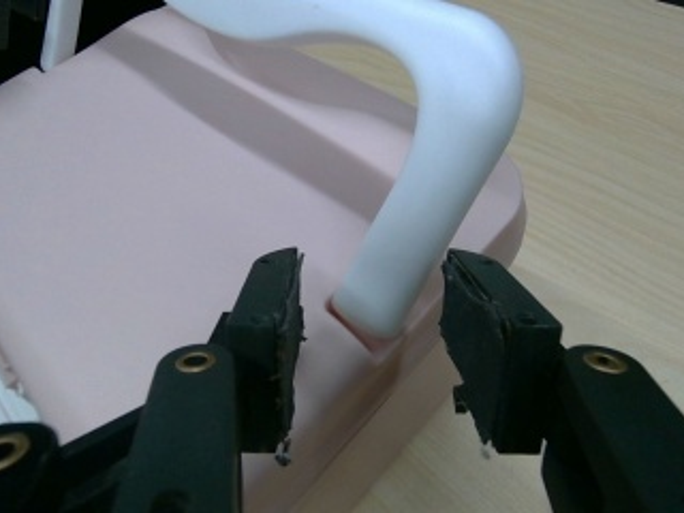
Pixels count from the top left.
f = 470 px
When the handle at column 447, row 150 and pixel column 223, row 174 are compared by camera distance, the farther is pixel column 223, row 174.
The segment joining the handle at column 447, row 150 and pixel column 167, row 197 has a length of 13.0 cm.
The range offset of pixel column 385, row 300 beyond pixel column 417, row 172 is 2.2 cm.
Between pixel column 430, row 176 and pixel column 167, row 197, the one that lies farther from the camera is pixel column 167, row 197.
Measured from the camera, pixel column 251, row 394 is 7.5 cm away.
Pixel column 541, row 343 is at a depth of 7.3 cm.
